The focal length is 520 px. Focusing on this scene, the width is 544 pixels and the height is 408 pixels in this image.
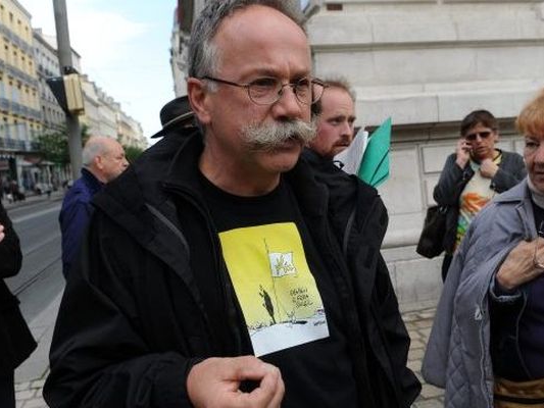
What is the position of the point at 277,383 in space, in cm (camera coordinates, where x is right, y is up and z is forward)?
(1, -37, 108)

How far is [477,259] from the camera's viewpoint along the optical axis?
86.4 inches

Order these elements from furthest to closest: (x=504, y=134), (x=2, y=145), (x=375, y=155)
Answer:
1. (x=2, y=145)
2. (x=504, y=134)
3. (x=375, y=155)

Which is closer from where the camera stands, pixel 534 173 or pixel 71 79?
pixel 534 173

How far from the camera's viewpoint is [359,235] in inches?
62.9

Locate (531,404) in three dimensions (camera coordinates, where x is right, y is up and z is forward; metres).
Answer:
(0.98, -0.76, 1.96)

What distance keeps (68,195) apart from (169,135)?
8.51ft

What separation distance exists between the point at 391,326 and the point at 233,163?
73 cm

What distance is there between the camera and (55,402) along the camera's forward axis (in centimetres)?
126

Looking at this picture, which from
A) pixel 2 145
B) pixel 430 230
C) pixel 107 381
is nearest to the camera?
pixel 107 381

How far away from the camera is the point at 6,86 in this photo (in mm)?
53159

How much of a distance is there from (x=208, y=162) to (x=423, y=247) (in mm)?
2863

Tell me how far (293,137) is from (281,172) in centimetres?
16

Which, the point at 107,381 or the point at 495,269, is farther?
the point at 495,269

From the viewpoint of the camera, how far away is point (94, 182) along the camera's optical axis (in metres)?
4.11

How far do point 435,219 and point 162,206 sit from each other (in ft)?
10.1

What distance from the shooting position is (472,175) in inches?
151

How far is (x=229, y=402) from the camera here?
1032mm

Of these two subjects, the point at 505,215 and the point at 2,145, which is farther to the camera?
the point at 2,145

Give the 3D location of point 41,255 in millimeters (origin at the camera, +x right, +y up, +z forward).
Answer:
(-5332, -1192, 12239)

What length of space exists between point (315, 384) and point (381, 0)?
5.37 m

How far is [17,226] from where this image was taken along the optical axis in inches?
785

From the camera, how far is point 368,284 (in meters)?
1.53
